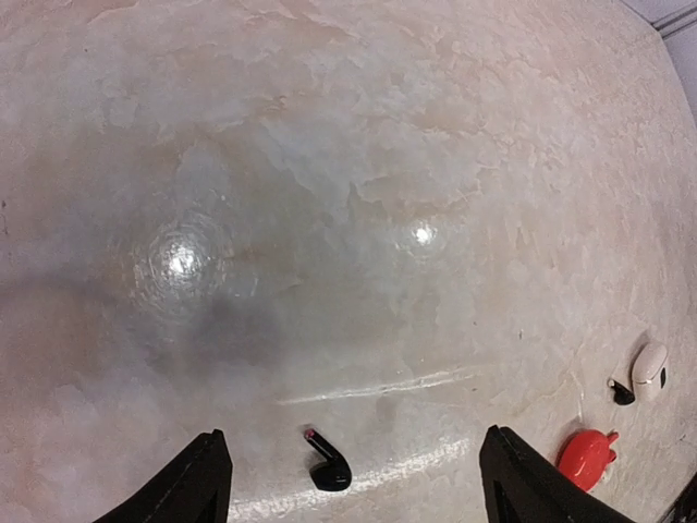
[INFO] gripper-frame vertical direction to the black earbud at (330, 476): down
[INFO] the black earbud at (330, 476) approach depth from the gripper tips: 34 mm
